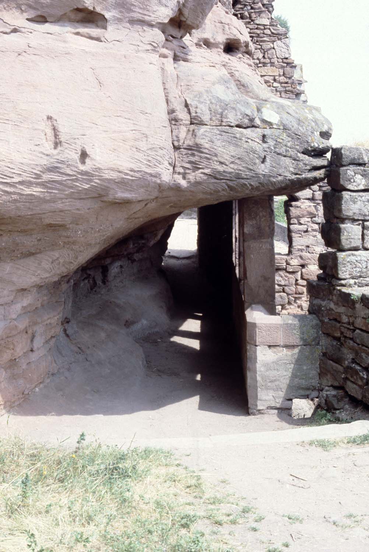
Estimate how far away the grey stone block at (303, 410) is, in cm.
640.6
